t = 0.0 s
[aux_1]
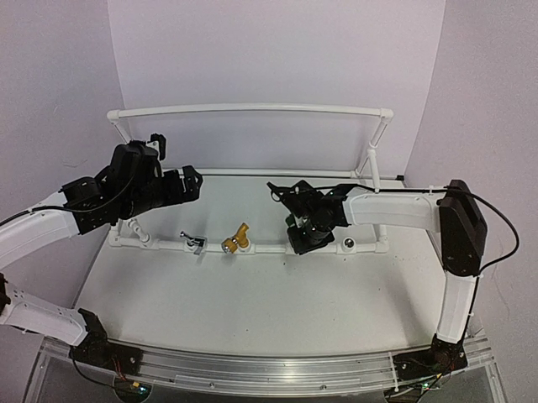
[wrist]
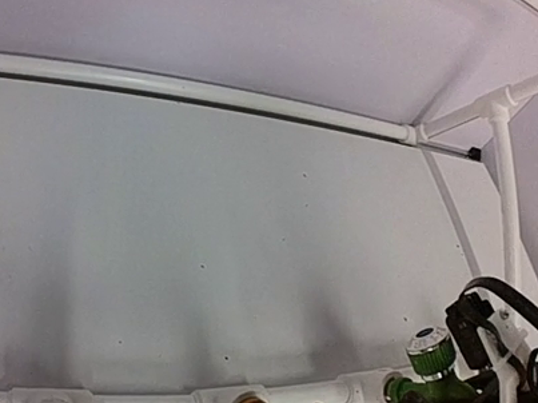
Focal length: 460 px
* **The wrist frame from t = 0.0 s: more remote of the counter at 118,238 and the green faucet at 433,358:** counter
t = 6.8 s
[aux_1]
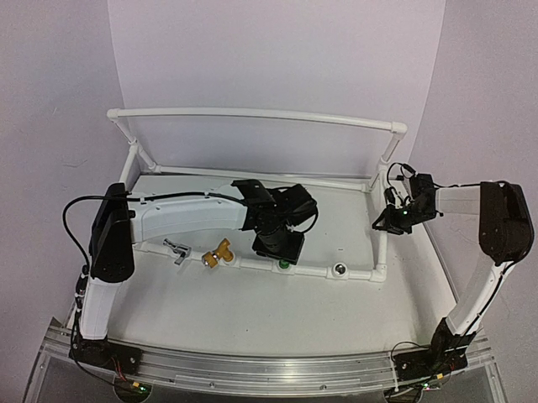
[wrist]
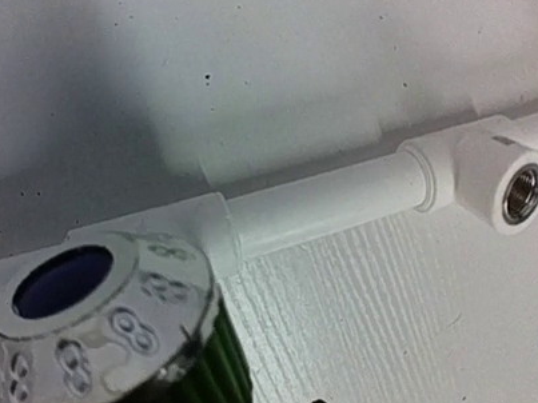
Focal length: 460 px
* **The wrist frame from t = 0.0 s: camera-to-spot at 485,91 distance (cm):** 75.8
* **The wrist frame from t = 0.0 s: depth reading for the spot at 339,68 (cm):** 65.8
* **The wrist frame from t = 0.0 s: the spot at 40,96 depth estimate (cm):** 48.9
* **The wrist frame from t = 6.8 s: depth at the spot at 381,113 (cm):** 21.6
